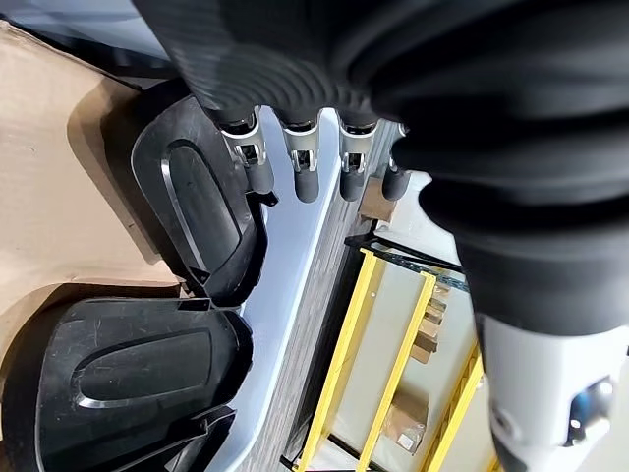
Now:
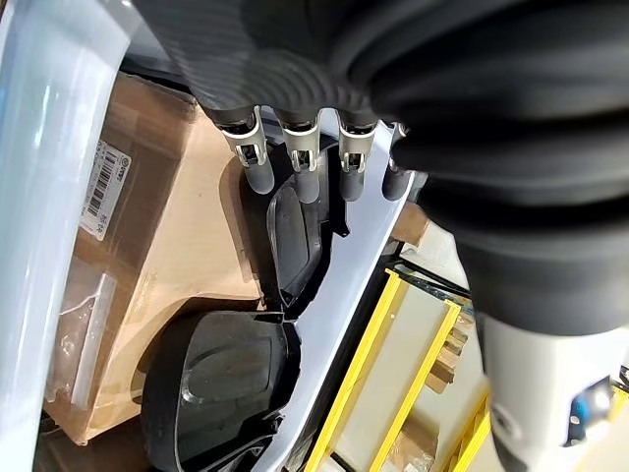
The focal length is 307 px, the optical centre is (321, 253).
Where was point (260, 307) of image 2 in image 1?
[184, 294]
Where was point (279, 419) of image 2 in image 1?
[226, 415]
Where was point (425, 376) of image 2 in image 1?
[408, 348]
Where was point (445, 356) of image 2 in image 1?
[426, 326]
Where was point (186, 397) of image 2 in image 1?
[78, 401]
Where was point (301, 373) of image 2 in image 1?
[253, 364]
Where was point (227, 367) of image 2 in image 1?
[143, 363]
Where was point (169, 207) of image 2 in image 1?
out of view
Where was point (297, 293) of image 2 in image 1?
[236, 277]
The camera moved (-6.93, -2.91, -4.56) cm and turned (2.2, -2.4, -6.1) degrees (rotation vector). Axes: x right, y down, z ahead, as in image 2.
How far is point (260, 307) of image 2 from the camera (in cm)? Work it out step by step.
Match in image 1: (184, 294)
Lens distortion: small
Without the rotation = (184, 294) rotated by (-2.2, 2.4, 6.1) degrees = (194, 291)
Disparity in x = 194 - 260 = -66 px
Pixels from centre = 194 - 321 = -127 px
Depth = (focal length * move right - pixels from centre * move ahead) / disparity = (307 * (-6.93) - (-127) * (-4.56)) / (-66) = (-2127.51 - 579.12) / (-66) = -2706.63 / (-66) = 41.0 cm
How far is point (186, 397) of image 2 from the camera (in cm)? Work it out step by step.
Match in image 1: (78, 401)
Lens distortion: small
Without the rotation = (78, 401) rotated by (-2.2, 2.4, 6.1) degrees = (80, 385)
Disparity in x = 80 - 186 = -106 px
Pixels from centre = 80 - 321 = -241 px
Depth = (focal length * move right - pixels from centre * move ahead) / disparity = (307 * (-6.93) - (-241) * (-4.56)) / (-106) = (-2127.51 - 1098.96) / (-106) = -3226.47 / (-106) = 30.4 cm
